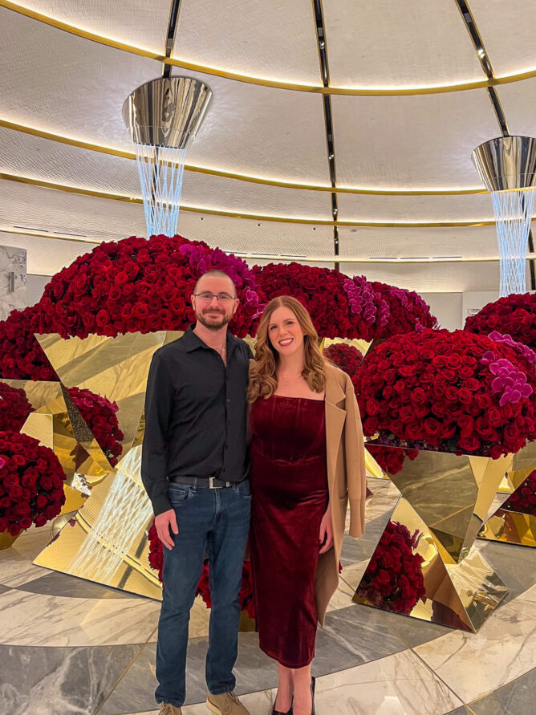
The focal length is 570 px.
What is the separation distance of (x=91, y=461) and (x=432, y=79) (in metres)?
6.72

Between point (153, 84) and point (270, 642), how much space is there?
594cm

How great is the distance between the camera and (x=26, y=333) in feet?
12.7

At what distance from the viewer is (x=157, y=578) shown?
9.47 ft

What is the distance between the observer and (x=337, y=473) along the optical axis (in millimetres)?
1914

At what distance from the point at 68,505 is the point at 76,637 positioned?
68.9 inches

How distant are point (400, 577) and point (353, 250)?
1084cm

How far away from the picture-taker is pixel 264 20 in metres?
6.47

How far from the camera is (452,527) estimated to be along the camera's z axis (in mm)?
2721

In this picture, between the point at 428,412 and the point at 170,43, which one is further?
the point at 170,43

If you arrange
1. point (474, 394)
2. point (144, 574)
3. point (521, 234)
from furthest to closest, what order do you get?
1. point (521, 234)
2. point (144, 574)
3. point (474, 394)

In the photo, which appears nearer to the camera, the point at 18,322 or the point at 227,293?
the point at 227,293

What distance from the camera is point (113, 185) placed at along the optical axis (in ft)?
33.0

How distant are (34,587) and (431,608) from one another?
1994 millimetres

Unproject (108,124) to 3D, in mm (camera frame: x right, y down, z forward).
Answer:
(-2369, -3460, 8330)

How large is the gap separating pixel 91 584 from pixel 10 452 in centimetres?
94

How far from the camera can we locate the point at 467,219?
12182mm

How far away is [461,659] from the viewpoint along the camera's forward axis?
2.31m

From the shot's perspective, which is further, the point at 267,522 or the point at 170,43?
the point at 170,43

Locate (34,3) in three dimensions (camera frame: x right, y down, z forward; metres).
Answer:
(-2.53, -3.82, 6.02)

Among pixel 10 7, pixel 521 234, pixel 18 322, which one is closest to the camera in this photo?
pixel 18 322

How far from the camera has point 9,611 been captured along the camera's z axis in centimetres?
264

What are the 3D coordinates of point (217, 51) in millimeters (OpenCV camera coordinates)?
(-620, -3774, 6930)
